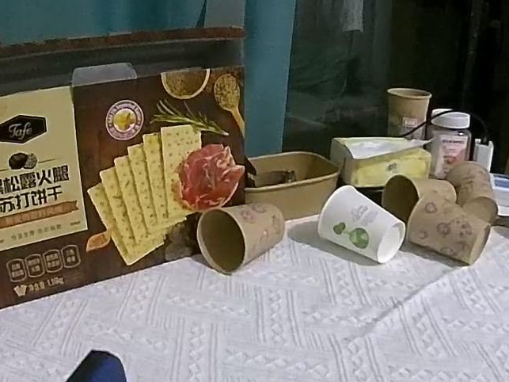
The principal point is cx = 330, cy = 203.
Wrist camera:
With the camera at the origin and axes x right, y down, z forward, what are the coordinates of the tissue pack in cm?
(7.5, -7.2, 66.9)

